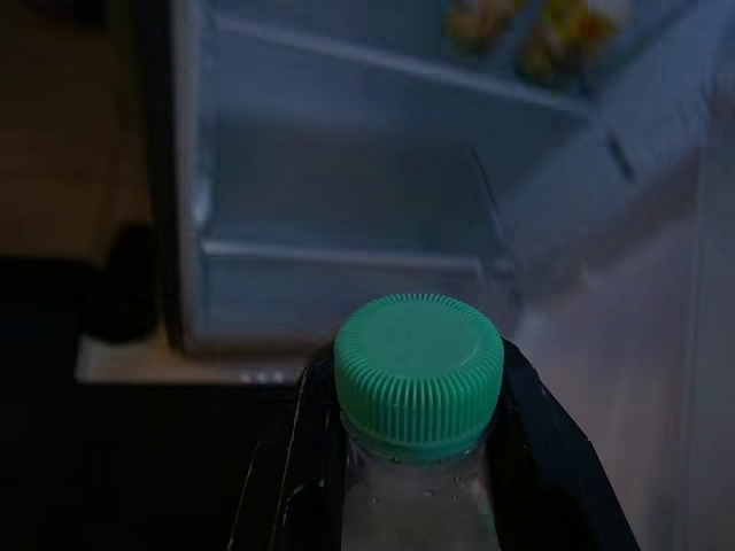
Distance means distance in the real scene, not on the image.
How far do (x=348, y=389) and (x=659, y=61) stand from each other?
496mm

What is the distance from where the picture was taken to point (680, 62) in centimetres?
40.9

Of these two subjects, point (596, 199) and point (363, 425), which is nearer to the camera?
point (363, 425)

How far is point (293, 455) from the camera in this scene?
6.7cm

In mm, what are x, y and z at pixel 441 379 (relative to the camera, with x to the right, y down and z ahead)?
(11, 16, 68)

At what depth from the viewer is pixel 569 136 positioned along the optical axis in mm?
516

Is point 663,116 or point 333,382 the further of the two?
point 663,116

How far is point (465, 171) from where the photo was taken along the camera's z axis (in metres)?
0.642

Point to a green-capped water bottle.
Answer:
(419, 392)

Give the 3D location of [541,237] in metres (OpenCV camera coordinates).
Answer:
(0.208, -0.040, 0.552)

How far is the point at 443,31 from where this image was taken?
476mm

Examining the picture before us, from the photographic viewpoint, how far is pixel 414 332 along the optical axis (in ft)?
0.250

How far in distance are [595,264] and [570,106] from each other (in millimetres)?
184

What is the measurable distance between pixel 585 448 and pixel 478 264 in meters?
0.601

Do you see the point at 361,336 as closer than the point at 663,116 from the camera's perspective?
Yes

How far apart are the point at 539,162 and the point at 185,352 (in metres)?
0.558

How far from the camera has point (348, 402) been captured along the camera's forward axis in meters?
0.072

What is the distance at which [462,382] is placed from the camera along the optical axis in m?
0.067
